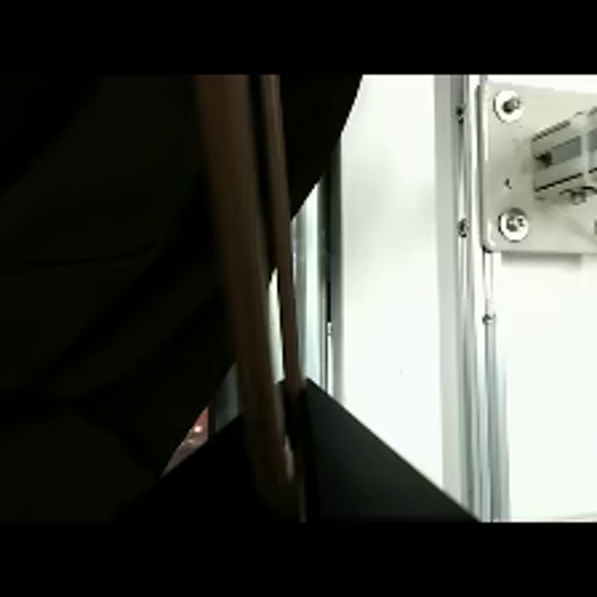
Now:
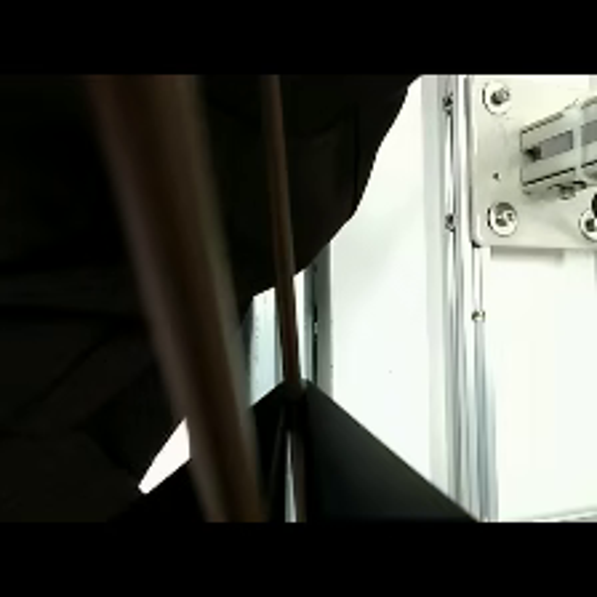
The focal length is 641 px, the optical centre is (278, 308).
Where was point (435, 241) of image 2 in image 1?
[447, 246]
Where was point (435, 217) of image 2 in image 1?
[447, 223]
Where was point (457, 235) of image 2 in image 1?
[468, 241]
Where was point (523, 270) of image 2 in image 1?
[536, 275]
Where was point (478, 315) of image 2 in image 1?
[489, 318]
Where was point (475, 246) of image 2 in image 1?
[486, 251]
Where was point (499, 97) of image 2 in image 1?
[510, 106]
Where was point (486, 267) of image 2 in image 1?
[497, 272]
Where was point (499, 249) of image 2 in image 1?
[510, 254]
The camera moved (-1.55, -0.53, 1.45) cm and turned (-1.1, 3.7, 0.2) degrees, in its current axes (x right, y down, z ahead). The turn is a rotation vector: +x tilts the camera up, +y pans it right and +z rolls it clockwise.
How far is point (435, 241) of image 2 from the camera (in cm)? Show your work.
Match in image 1: (447, 246)
Lens distortion: small
With the camera's turn undone = (447, 246) rotated by (1.1, -3.7, -0.2) degrees = (403, 234)
Parallax in x = 403 − 435 = -32 px
Pixels from centre = 403 − 278 = 125 px
Depth = (focal length × move right − pixels from centre × move ahead) ÷ parallax = (641 × (-1.55) − 125 × 1.45) ÷ (-32) = (-993.55 − 181.25) ÷ (-32) = -1174.8 ÷ (-32) = 36.7 cm
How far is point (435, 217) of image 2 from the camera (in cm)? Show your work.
Match in image 1: (447, 223)
Lens distortion: small
With the camera's turn undone = (447, 223) rotated by (1.1, -3.7, -0.2) degrees = (403, 211)
Parallax in x = 403 − 435 = -32 px
Pixels from centre = 403 − 278 = 125 px
Depth = (focal length × move right − pixels from centre × move ahead) ÷ parallax = (641 × (-1.55) − 125 × 1.45) ÷ (-32) = (-993.55 − 181.25) ÷ (-32) = -1174.8 ÷ (-32) = 36.7 cm
